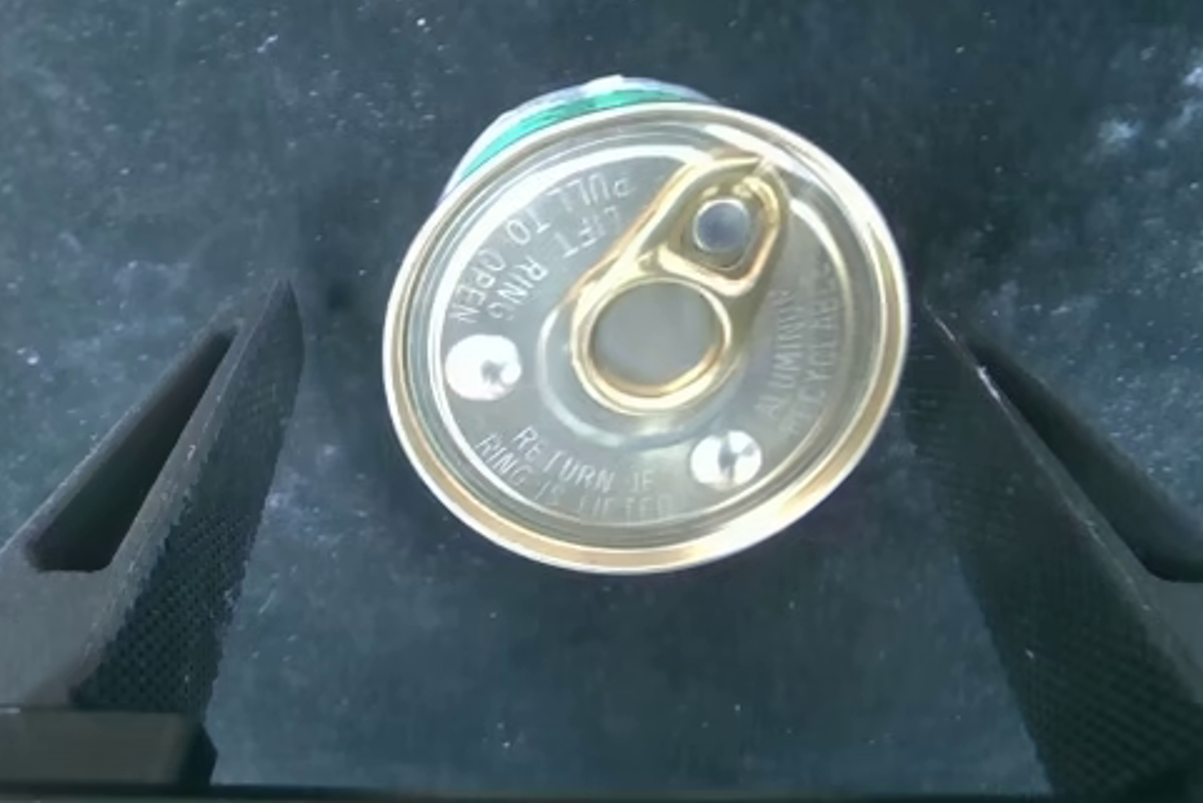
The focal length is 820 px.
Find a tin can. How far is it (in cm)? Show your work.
Pixel: (649, 316)
Opposite edges: (533, 560), (754, 117)
Size in the image = sqrt((754 - 533)**2 + (560 - 117)**2) = 495 px
Actual size ~ 6.4 cm
Depth = focal length * actual size / size in the image = 820 * 6.4 / 495 = 10.6 cm
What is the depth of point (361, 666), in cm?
17.2
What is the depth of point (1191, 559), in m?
0.08
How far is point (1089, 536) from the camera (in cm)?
8.2
